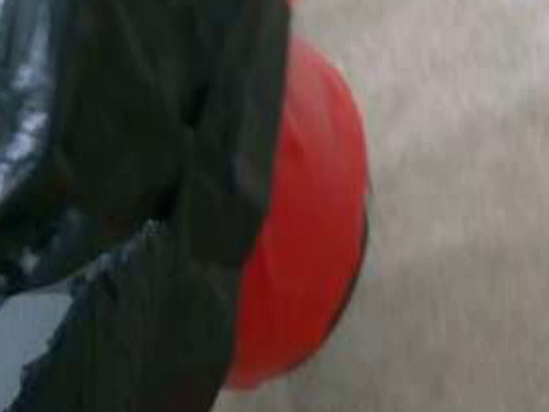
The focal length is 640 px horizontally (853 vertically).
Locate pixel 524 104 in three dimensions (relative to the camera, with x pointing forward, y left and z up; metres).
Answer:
(0.600, -0.244, 0.075)

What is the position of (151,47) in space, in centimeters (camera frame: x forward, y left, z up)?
(24.6, 4.3, 4.3)

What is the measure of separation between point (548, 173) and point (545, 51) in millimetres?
145

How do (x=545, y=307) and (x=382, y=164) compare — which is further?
(x=382, y=164)

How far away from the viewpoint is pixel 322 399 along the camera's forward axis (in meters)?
0.490

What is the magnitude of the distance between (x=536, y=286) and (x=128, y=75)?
0.360 metres

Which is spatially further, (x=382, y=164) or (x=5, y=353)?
(x=382, y=164)

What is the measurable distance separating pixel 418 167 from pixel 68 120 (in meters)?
0.432

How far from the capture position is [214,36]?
273 millimetres

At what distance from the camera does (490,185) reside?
1.817 ft

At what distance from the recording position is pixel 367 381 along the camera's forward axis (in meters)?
0.484

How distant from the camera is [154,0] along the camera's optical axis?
9.71 inches

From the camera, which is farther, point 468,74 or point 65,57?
point 468,74

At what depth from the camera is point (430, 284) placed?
0.514 m

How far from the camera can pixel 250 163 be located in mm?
284

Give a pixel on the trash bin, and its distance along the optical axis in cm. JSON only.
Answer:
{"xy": [147, 91], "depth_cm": 24.3}

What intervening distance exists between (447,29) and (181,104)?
0.522 m

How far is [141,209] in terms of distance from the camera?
9.53 inches
